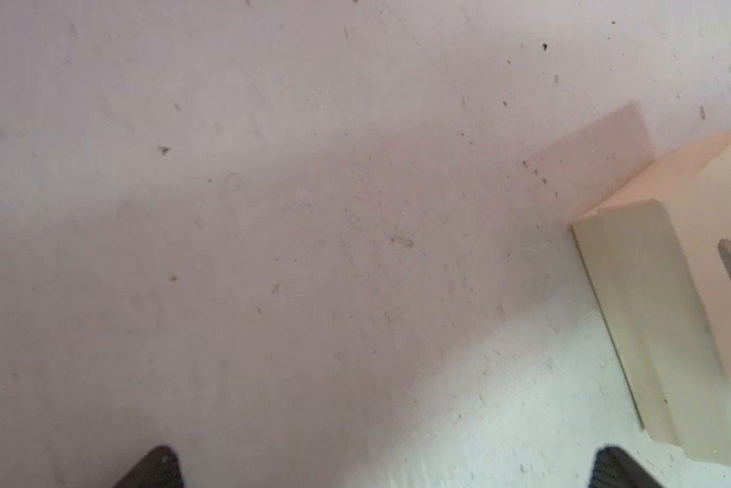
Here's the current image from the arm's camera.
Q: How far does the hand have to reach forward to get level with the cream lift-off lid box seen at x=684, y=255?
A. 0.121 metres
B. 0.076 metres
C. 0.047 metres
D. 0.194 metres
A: B
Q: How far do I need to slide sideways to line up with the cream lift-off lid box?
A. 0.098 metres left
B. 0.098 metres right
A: B
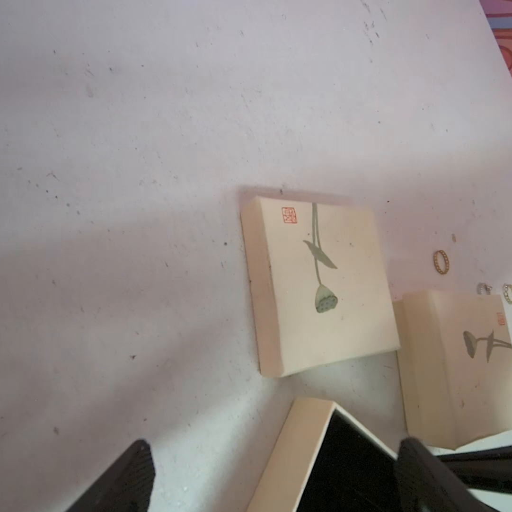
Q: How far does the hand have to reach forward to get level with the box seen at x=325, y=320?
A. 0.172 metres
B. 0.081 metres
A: B
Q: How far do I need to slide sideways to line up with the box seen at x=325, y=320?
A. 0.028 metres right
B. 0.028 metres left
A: A
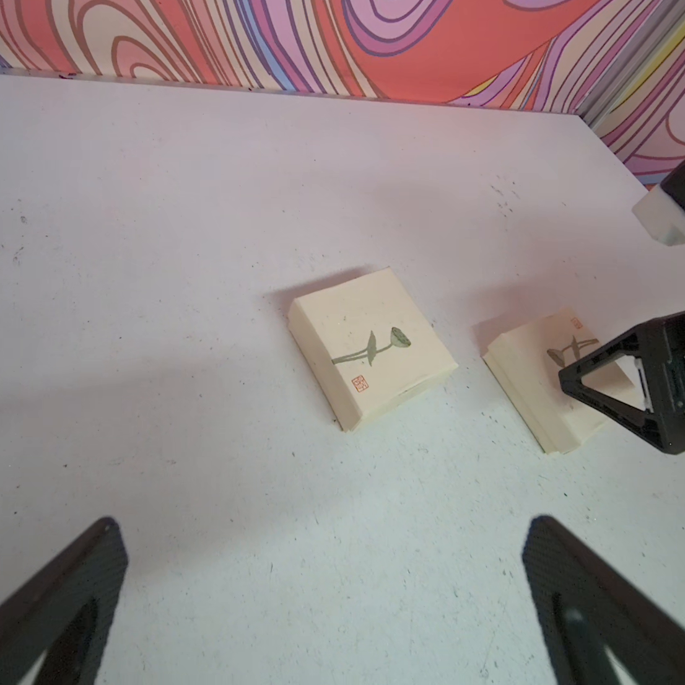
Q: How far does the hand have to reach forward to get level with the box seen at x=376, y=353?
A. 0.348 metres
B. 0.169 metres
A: B
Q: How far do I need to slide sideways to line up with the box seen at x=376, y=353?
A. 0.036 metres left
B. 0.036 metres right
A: B
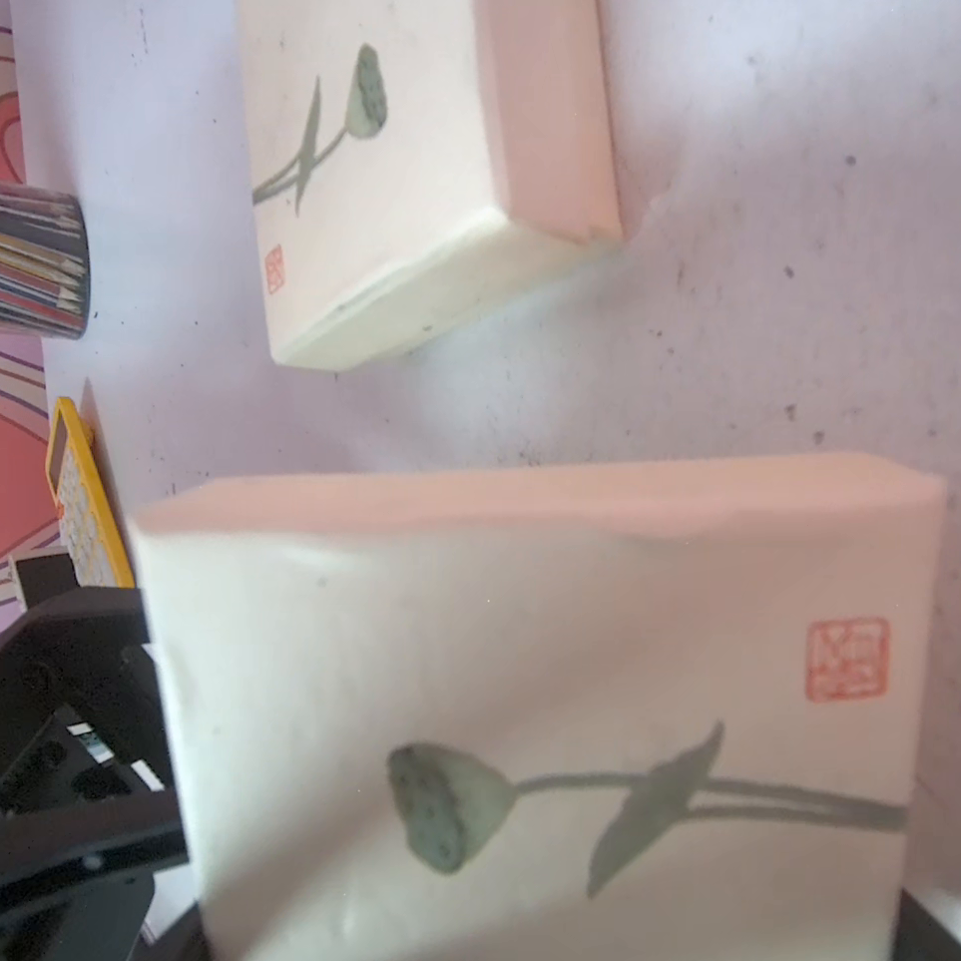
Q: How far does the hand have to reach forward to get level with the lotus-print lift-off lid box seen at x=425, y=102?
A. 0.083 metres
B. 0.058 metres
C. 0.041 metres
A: A
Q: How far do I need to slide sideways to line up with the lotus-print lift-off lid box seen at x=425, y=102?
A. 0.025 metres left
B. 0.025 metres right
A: A
